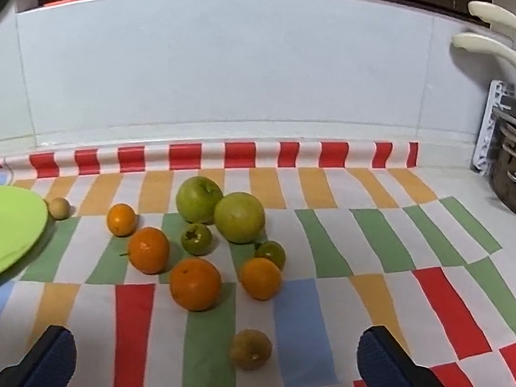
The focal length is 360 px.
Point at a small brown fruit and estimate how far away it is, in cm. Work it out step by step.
Location: (251, 349)
Endpoints: (230, 346), (271, 354)
Apparent size = sqrt((271 - 230)^2 + (354 - 346)^2) = 42 px
True size: about 2.8 cm
Depth = focal length * true size / apparent size = 360 * 2.8 / 42 = 24.0 cm
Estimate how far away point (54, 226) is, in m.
0.390
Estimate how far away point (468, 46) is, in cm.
38.5
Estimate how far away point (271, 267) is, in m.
0.290
